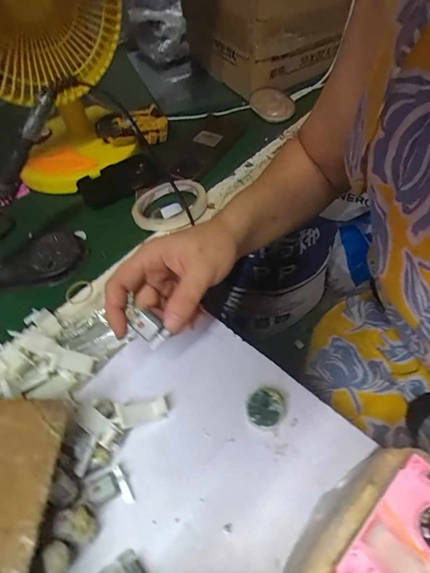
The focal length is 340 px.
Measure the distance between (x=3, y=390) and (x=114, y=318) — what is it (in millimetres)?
126

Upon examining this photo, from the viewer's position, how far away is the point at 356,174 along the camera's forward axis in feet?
0.950

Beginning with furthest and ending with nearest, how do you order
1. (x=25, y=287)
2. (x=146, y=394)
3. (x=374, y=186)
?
(x=25, y=287)
(x=146, y=394)
(x=374, y=186)

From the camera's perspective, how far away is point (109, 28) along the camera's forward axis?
41.8 centimetres

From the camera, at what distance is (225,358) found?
0.340 metres

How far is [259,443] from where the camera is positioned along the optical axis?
0.295 metres

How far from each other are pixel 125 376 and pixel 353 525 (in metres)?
0.224

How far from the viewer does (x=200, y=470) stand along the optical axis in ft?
0.947

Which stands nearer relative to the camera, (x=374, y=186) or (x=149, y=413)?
(x=374, y=186)

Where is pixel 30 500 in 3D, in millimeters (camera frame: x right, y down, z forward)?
(-124, 143, 228)

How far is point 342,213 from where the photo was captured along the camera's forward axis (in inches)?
24.03

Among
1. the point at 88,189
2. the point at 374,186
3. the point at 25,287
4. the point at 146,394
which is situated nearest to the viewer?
the point at 374,186

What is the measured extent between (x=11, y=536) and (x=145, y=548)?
0.098 meters

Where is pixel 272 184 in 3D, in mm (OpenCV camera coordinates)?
(63, -112, 375)

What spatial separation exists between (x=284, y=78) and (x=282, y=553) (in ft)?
2.210

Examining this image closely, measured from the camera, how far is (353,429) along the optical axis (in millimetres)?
293

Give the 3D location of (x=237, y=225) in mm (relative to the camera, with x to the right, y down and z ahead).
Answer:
(20, -54, 304)

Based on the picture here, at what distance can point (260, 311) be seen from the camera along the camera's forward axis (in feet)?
2.796

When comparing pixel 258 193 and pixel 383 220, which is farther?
pixel 258 193

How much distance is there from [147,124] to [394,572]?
1.929ft

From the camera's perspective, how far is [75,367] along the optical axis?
32.8 centimetres

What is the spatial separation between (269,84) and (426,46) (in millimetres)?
455
